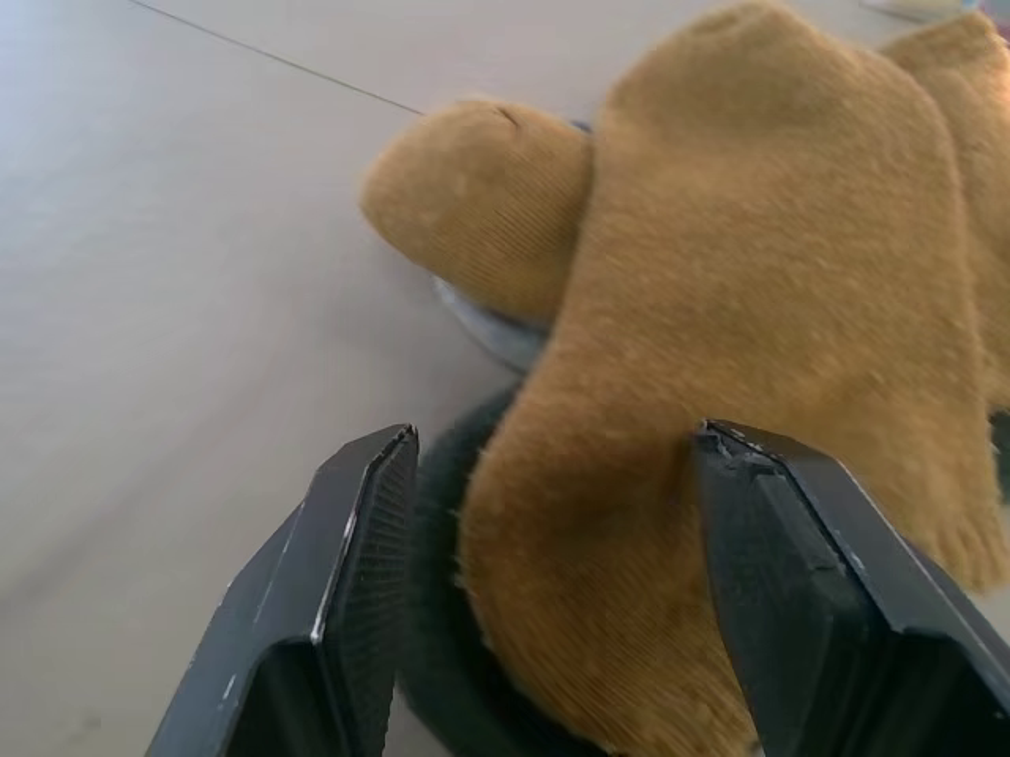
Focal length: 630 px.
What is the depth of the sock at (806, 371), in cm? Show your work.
True span ≈ 8.2 cm
Edges: (513, 407), (980, 350)
Apparent span = √((980 − 513)² + (407 − 350)²) = 470 px
Distance from the camera = focal length × true span / apparent span = 630 × 8.2 / 470 = 11.0 cm
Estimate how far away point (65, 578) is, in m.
0.12
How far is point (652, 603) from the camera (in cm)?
9.0
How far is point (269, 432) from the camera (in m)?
0.14
